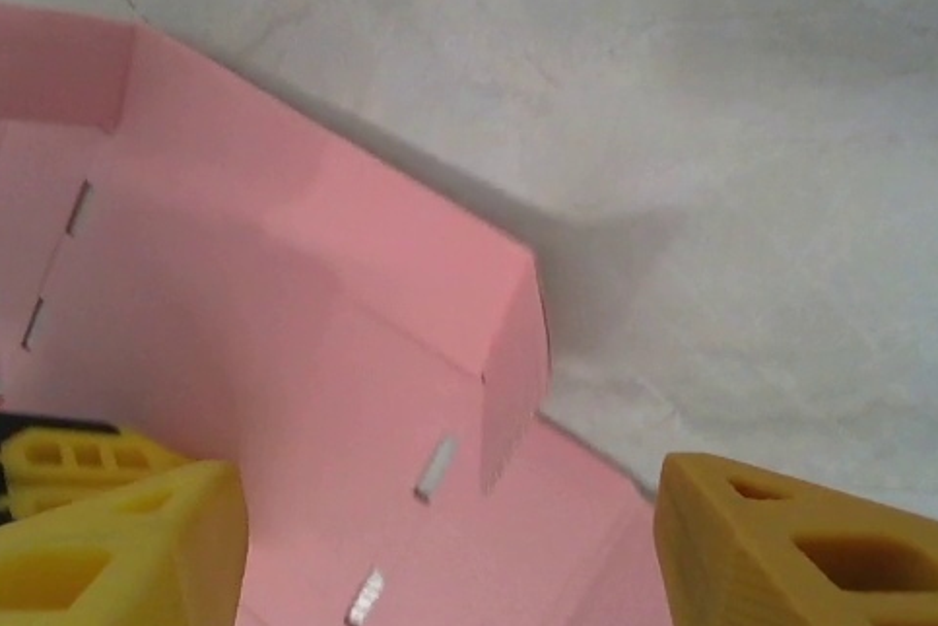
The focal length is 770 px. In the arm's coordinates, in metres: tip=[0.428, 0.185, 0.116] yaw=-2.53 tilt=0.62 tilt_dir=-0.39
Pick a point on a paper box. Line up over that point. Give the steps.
Paper box: pixel (270, 249)
Spot straight below the gripper: (594, 374)
Error right in the picture ≈ -0.094 m
Error up in the picture ≈ 0.032 m
Picture right, in the arm's axes = (cos(yaw), sin(yaw)) = (cos(-2.53), sin(-2.53)) = (-0.819, -0.574)
Picture up, in the arm's axes = (-sin(yaw), cos(yaw)) = (0.574, -0.819)
Move = error right * picture right + error up * picture up = -0.094 * (-0.819, -0.574) + 0.032 * (0.574, -0.819) = (0.095, 0.028) m
Goal = tip + move = (0.428, 0.185) + (0.095, 0.028) = (0.523, 0.213) m
Length of the move = sqrt(0.095^2 + 0.028^2) = 0.099 m
Lined up before the move (within 0.02 m)? 0.099 >= 0.02, so no
